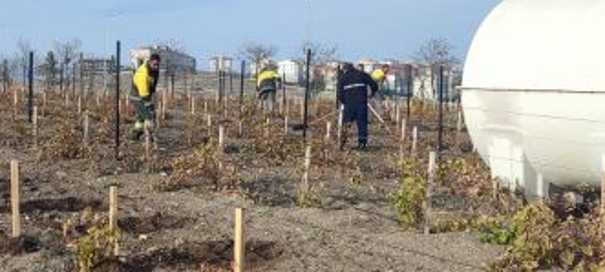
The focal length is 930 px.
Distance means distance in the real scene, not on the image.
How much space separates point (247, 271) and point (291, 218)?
7.58 ft

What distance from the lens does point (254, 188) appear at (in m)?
11.8

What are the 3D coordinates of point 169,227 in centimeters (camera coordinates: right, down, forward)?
(-135, 92, 935)

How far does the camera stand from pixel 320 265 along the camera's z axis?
7836 mm

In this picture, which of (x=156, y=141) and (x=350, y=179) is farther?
(x=156, y=141)

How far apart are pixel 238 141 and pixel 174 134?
1.76m

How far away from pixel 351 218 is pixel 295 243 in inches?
60.8

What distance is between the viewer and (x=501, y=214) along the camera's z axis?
34.1ft

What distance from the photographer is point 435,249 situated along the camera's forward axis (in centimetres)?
869

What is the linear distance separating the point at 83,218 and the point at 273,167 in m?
5.65

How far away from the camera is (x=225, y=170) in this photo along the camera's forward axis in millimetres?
11751

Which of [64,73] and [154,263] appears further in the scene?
[64,73]

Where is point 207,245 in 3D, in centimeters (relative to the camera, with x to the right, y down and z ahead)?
(-85, 98, 832)

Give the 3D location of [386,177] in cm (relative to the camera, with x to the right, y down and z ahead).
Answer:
(117, 60, 1375)

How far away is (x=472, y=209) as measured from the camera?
1105 centimetres

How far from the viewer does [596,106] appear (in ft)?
30.3

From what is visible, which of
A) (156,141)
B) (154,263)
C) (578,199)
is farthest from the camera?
(156,141)

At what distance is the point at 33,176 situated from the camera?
40.2 ft

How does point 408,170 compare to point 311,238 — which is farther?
point 408,170

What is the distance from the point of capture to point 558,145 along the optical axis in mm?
9787

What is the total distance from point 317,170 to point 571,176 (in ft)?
14.7

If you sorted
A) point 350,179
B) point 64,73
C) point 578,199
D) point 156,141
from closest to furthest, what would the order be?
1. point 578,199
2. point 350,179
3. point 156,141
4. point 64,73

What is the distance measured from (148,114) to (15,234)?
6.80m
